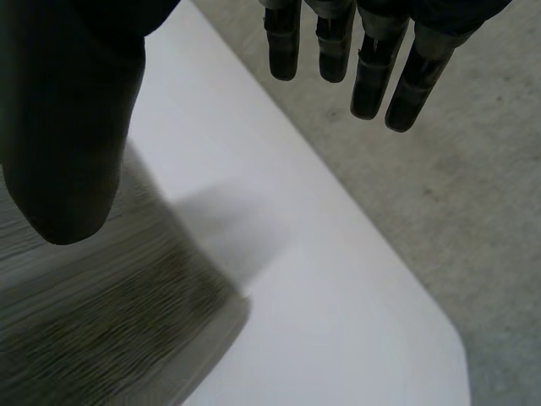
Prompt: Given the surface at 514,34 and the surface at 449,322, return the one closer to the camera. Answer in JSON.
Response: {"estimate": "surface at 514,34"}

Prompt: Given the surface at 342,151 and the surface at 330,222, return the one closer to the camera. Answer in JSON.
Response: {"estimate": "surface at 330,222"}

Prompt: Check whether the distance from the camera to the surface at 343,223 is below 40 cm. Answer in JSON.
Response: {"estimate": false}

Prompt: How far away from the viewer does the surface at 527,143 sit? In centimeters, please. Answer in JSON.
Response: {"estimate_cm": 46.8}

Prompt: Based on this photo, what's the distance between the surface at 449,322 and the surface at 342,151? In centimeters, please. Answer in JSON.
Response: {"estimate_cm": 34.9}

Prompt: Guess how far the surface at 523,257 is from the lens. In centimeters, please. Answer in JSON.
Response: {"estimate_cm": 50.5}

Prompt: How far is the surface at 514,34 from the surface at 330,222? In centimeters, please. Answer in JSON.
Response: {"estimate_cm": 35.5}

